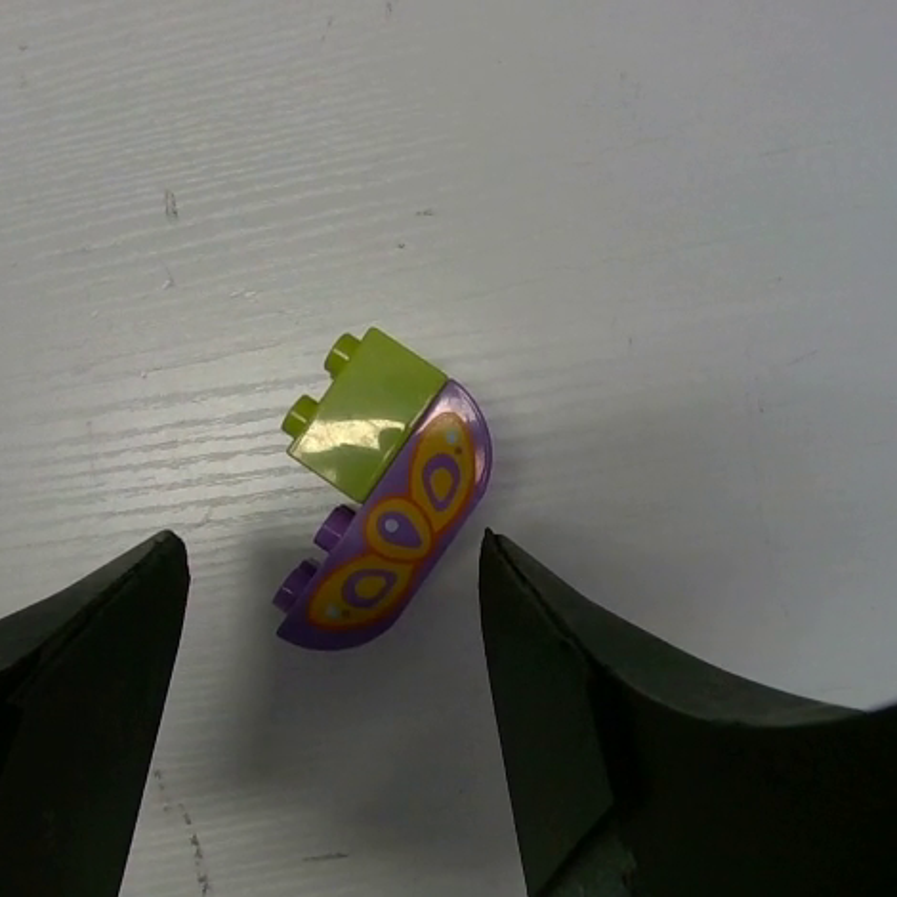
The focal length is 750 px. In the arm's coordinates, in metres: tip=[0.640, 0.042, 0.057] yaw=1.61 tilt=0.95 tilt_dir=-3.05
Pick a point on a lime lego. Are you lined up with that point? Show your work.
Lime lego: at (363, 401)
Where the gripper would land if it went straight down: (333, 551)
Offset right in the image ~ 0.006 m
Offset up in the image ~ 0.031 m
Image right, in the arm's axes = (cos(yaw), sin(yaw)) = (cos(1.61), sin(1.61)) = (-0.039, 0.999)
Image up, in the arm's axes = (-sin(yaw), cos(yaw)) = (-0.999, -0.039)
Move = offset right * image right + offset up * image up = 0.006 * (-0.039, 0.999) + 0.031 * (-0.999, -0.039) = (-0.031, 0.005) m
New position = tip + move = (0.640, 0.042) + (-0.031, 0.005) = (0.609, 0.047) m
Length of the move = sqrt((-0.031)**2 + 0.005**2) = 0.031 m
Lined up (within 0.02 m)? 0.031 >= 0.02, so no
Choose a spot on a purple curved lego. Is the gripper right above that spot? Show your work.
Purple curved lego: at (392, 533)
Where the gripper would land if it went straight down: (333, 551)
Offset right in the image ~ 0.012 m
Offset up in the image ~ 0.005 m
Image right, in the arm's axes = (cos(yaw), sin(yaw)) = (cos(1.61), sin(1.61)) = (-0.039, 0.999)
Image up, in the arm's axes = (-sin(yaw), cos(yaw)) = (-0.999, -0.039)
Move = offset right * image right + offset up * image up = 0.012 * (-0.039, 0.999) + 0.005 * (-0.999, -0.039) = (-0.005, 0.012) m
New position = tip + move = (0.640, 0.042) + (-0.005, 0.012) = (0.635, 0.054) m
Length of the move = sqrt((-0.005)**2 + 0.012**2) = 0.013 m
Lined up (within 0.02 m)? 0.013 < 0.02, so yes
